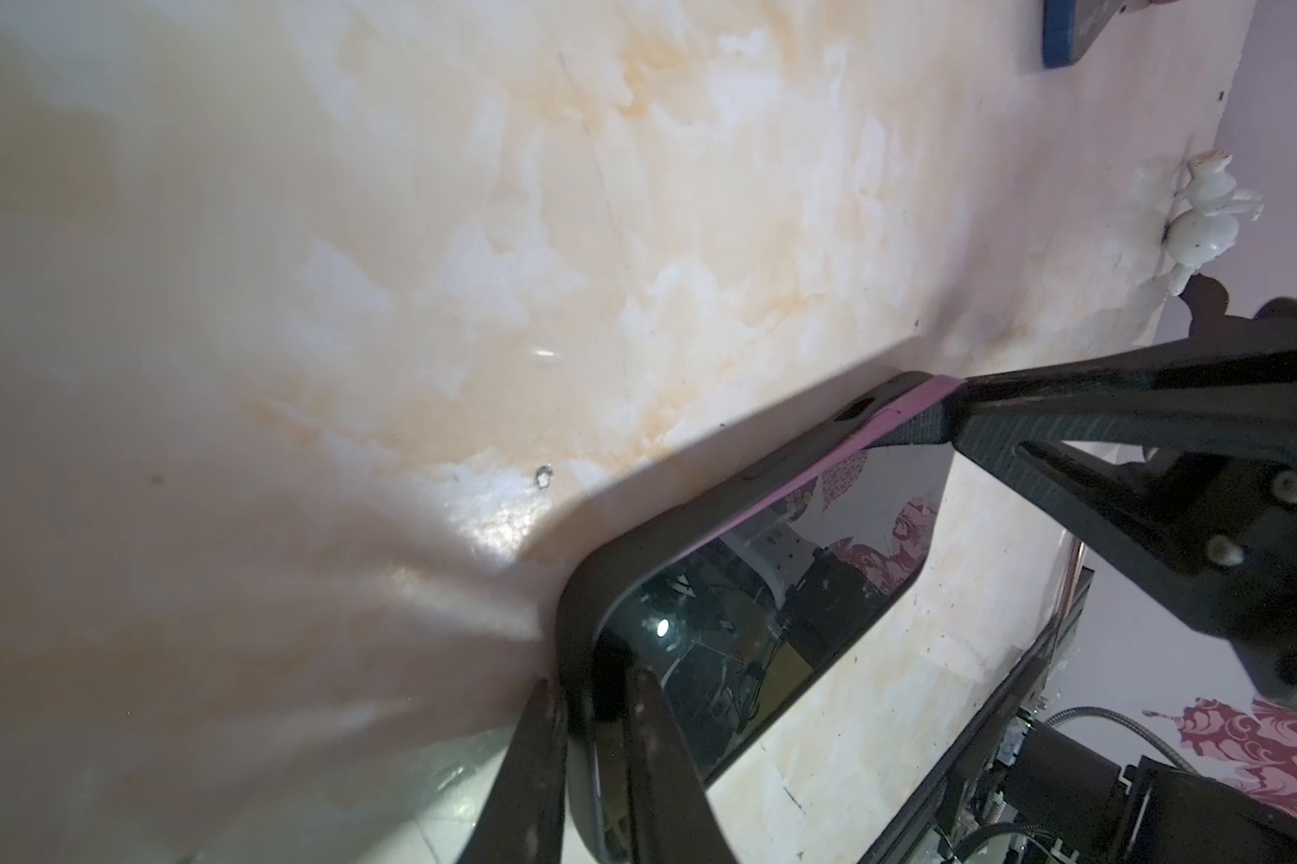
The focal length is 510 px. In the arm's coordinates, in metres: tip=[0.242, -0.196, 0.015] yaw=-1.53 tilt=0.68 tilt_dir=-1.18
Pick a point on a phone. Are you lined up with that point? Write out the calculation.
Phone: pixel (733, 595)
Where the gripper would land if lowered vertically: (587, 713)
Offset right in the image: about 0.036 m
Offset up in the image: about 0.011 m
Image right, in the arm's axes = (cos(yaw), sin(yaw)) = (cos(-1.53), sin(-1.53)) = (0.041, -0.999)
Image up, in the arm's axes = (-sin(yaw), cos(yaw)) = (0.999, 0.041)
Move = offset right * image right + offset up * image up = 0.036 * (0.041, -0.999) + 0.011 * (0.999, 0.041) = (0.012, -0.036) m
New position = tip + move = (0.242, -0.196) + (0.012, -0.036) = (0.254, -0.232) m
Length of the move = sqrt(0.012^2 + (-0.036)^2) = 0.038 m
Lined up (within 0.02 m)? 0.038 >= 0.02, so no
